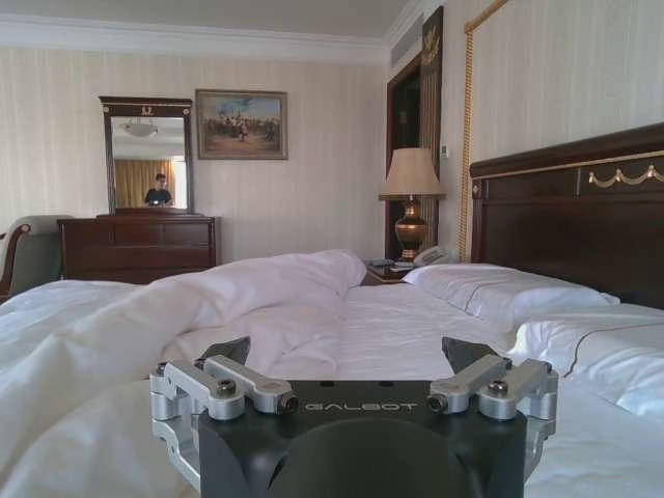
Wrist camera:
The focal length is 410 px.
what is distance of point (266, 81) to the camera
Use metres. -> about 3.62 metres
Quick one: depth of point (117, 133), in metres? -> about 3.42 metres
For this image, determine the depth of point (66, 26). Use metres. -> about 3.31 metres
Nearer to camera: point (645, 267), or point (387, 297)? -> point (645, 267)
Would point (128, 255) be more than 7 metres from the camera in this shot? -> no
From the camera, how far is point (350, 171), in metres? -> about 3.83 metres
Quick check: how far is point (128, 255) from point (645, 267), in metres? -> about 3.15 metres
